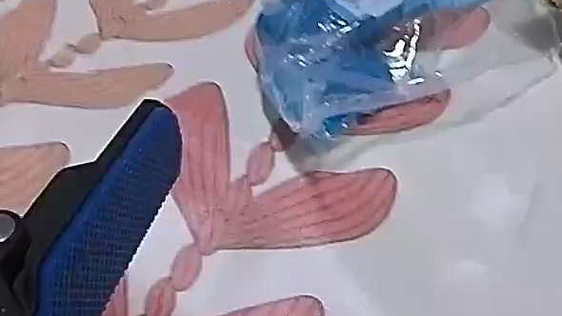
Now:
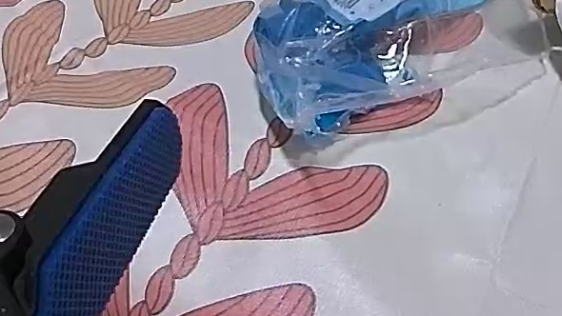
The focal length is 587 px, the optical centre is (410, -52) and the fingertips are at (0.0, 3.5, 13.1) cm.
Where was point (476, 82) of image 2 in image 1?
[485, 81]
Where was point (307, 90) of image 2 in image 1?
[312, 90]
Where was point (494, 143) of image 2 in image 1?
[504, 144]
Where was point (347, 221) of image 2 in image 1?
[355, 228]
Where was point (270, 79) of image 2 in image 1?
[273, 79]
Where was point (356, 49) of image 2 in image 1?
[361, 46]
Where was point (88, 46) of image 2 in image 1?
[80, 42]
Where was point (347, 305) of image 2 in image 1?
out of view
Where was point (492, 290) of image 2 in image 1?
[502, 300]
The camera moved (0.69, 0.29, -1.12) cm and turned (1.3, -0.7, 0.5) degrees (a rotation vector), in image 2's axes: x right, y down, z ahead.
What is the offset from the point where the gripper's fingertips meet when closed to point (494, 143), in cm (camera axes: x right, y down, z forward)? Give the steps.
In image 1: (504, 144)
Lens distortion: small
With the camera's turn undone = (504, 144) rotated by (-1.3, 0.7, -0.5) degrees = (514, 158)
Shift in x = 514 - 494 = 20 px
Pixels from centre = 514 - 410 = 104 px
Depth = (focal length · move right - pixels from centre · move ahead) / shift = (587 · 0.69 - 104 · (-1.12)) / 20 = (405.03 - (-116.48)) / 20 = 521.51 / 20 = 26.1 cm
Right of the camera ≈ 3.9 cm
Down from the camera ≈ 9.1 cm
Offset = (right, down, depth) - fingertips = (3.9, 9.1, 26.1) - (0.0, 3.5, 13.1) = (3.9, 5.6, 13.0) cm
Is that point where the fingertips would close? no
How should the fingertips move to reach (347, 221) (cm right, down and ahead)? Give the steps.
In image 1: (355, 228)
Lens distortion: large, but it mostly cancels out here
With the camera's turn undone = (355, 228) rotated by (-1.3, 0.7, -0.5) degrees = (364, 245)
Shift in y = 245 - 221 = 24 px
Pixels from centre = 245 - (-52) = 297 px
Depth = (focal length · move down - pixels from centre · move ahead) / shift = (587 · 0.29 - 297 · (-1.12)) / 24 = (170.23 - (-332.64)) / 24 = 502.87 / 24 = 21.0 cm
Right of the camera ≈ -2.5 cm
Down from the camera ≈ 10.7 cm
Offset = (right, down, depth) - fingertips = (-2.5, 10.7, 21.0) - (0.0, 3.5, 13.1) = (-2.5, 7.2, 7.9) cm
Is that point where the fingertips would close? no
